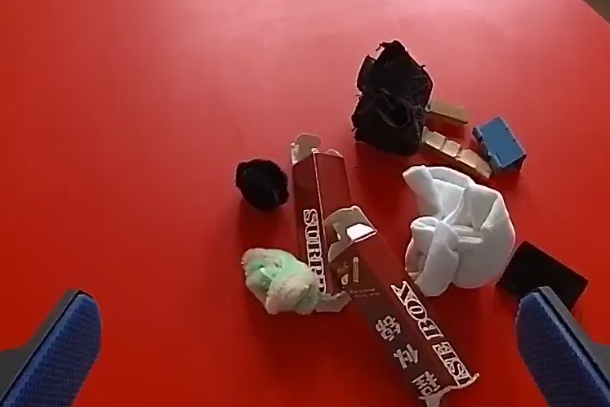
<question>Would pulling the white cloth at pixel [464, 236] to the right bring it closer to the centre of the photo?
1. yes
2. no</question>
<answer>2. no</answer>
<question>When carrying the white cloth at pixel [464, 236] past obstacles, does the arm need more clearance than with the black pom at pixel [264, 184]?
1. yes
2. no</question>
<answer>1. yes</answer>
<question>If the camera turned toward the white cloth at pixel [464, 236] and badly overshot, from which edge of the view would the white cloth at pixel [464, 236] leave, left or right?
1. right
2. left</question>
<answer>2. left</answer>
